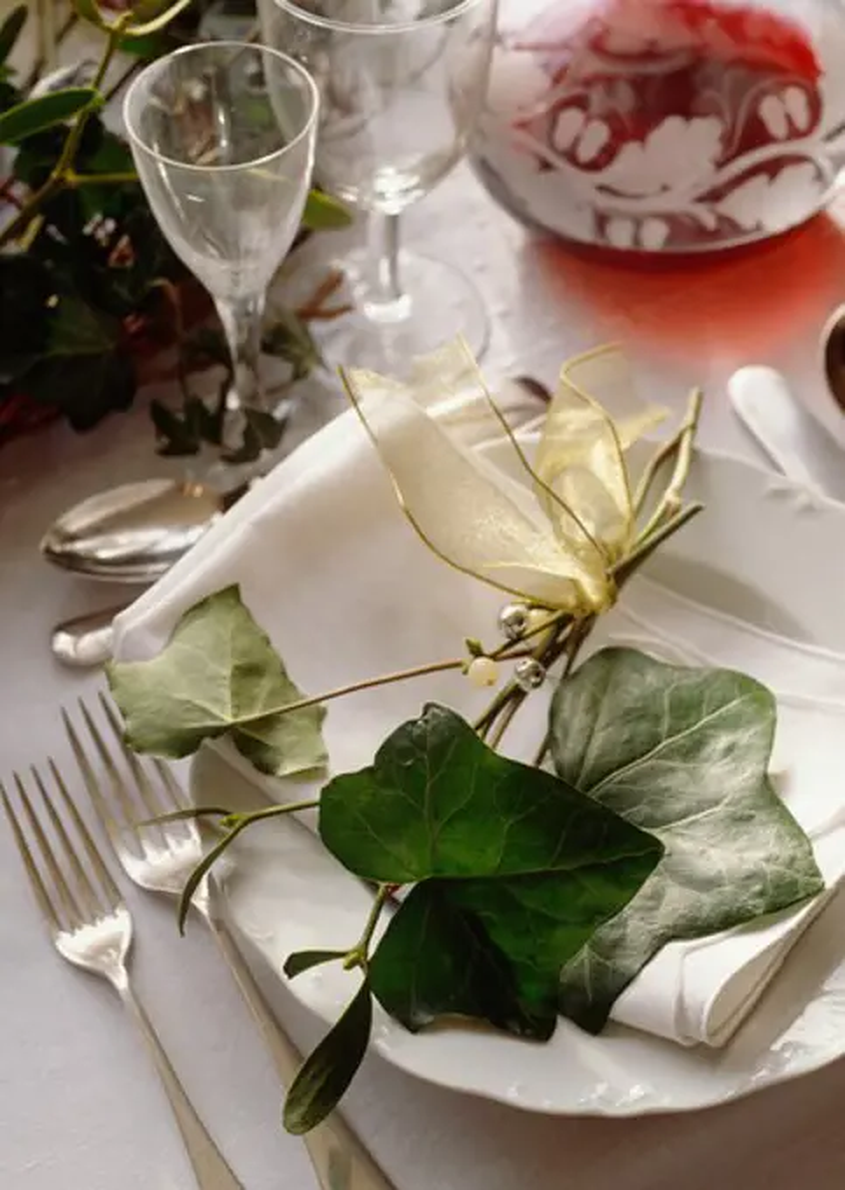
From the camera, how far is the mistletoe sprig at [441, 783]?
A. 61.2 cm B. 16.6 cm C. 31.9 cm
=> A. 61.2 cm
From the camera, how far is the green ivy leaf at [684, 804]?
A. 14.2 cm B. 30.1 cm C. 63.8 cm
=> C. 63.8 cm
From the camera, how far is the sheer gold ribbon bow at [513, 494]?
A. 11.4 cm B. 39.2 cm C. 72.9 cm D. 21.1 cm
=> C. 72.9 cm
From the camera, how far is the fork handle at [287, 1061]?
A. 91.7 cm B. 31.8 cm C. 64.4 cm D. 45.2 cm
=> C. 64.4 cm
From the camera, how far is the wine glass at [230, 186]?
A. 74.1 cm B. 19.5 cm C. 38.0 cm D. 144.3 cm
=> A. 74.1 cm
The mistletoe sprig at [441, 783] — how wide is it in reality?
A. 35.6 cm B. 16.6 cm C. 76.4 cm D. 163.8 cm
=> B. 16.6 cm
